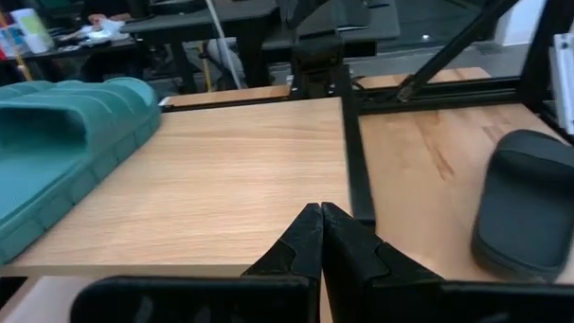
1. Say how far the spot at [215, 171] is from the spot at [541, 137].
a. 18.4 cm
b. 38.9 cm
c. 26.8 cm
b
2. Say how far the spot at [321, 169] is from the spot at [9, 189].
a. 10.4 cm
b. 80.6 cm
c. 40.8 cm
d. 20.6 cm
d
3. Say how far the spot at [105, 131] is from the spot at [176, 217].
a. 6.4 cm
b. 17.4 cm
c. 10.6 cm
c
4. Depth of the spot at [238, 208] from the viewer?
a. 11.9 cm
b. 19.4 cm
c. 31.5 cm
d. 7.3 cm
b
